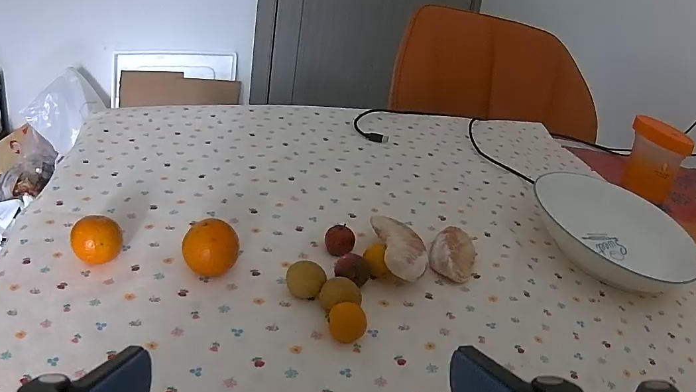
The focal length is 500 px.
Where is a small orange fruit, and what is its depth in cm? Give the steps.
Pixel: (210, 242)
Opposite edges: (210, 218), (210, 276)
Apparent span = 276 - 218 = 58 px
Physical span ≈ 4.2 cm
Depth = focal length · physical span / apparent span = 500 · 4.2 / 58 = 36.2 cm
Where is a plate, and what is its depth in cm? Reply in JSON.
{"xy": [608, 230], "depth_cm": 48.2}
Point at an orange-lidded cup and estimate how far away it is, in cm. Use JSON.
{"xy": [659, 146], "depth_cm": 55.0}
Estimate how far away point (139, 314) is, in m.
0.313
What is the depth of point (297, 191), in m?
0.478
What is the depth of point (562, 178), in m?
0.508
